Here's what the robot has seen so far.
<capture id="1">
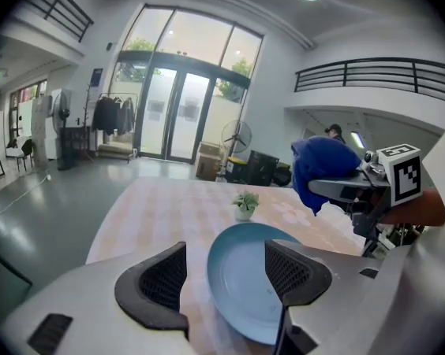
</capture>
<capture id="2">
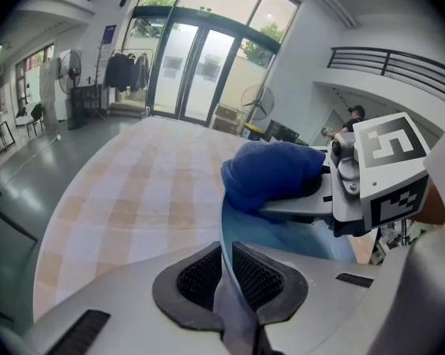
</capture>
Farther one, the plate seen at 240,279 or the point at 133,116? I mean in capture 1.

Looks like the point at 133,116.

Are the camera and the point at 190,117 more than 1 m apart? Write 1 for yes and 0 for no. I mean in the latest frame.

1

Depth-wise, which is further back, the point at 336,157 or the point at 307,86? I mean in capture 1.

The farther one is the point at 307,86.

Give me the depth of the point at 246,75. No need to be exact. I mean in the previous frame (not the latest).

Depth: 2.8 m.

